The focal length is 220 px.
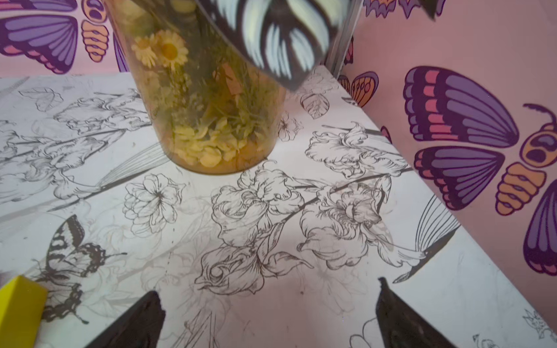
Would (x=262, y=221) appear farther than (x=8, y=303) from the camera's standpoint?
Yes

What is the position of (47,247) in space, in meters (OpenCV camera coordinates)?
(-0.185, 0.055, 0.168)

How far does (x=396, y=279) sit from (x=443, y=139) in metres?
0.20

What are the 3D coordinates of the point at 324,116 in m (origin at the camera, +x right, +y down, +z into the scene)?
(0.066, -0.079, 0.331)

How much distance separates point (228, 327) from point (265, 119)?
161mm

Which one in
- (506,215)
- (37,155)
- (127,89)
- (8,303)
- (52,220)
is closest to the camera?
(8,303)

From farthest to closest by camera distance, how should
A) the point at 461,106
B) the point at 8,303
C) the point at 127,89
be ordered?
the point at 127,89 > the point at 461,106 > the point at 8,303

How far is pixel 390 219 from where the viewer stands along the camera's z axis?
0.757 feet

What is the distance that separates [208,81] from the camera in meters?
0.16

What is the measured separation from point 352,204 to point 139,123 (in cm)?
27.0

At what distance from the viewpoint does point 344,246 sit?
0.20 metres

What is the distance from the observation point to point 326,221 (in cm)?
22.0

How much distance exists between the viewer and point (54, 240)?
172 millimetres

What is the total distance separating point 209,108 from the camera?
18.0 centimetres

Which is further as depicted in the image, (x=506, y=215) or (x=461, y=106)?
(x=461, y=106)

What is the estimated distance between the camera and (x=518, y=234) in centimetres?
23.7

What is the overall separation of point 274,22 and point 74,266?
0.696ft

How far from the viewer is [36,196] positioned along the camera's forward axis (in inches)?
7.60

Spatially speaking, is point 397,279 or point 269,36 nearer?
point 269,36

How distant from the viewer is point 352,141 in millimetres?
304

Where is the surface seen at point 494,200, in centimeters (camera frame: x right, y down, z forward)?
(23.5, 2.8, 25.3)

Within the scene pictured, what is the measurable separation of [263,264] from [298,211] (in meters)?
0.06

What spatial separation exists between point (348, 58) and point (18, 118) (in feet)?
1.64
